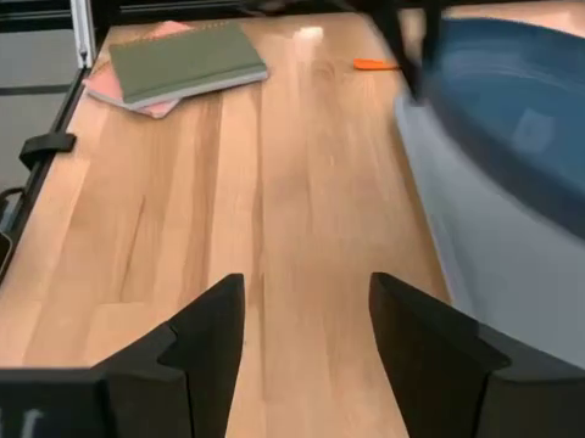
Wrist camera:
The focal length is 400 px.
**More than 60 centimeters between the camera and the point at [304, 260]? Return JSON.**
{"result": false}

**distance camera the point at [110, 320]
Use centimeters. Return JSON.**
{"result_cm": 29.6}

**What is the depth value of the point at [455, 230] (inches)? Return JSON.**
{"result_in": 13.7}

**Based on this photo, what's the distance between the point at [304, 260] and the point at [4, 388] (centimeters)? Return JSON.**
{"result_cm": 29.9}

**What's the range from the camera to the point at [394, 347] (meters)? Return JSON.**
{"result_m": 0.091}

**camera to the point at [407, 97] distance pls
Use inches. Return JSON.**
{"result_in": 17.0}

